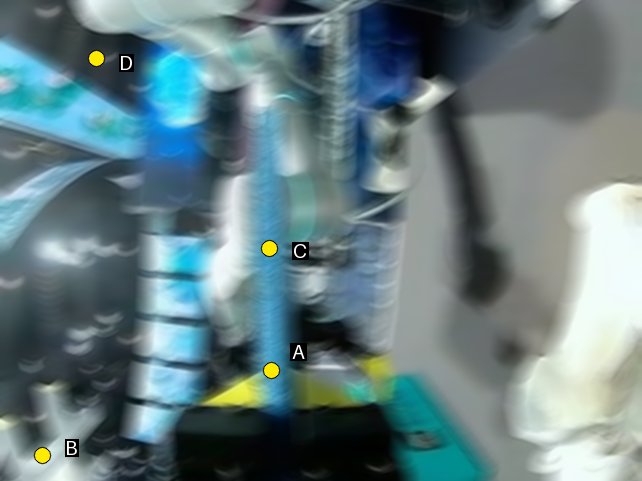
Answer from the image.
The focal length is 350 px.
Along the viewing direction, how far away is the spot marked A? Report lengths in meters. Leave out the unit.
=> 0.09
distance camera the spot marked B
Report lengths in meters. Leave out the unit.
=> 3.03
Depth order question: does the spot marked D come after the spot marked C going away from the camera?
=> yes
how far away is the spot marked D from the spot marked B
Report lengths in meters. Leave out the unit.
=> 6.23
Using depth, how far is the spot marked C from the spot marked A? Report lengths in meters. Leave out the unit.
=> 0.03
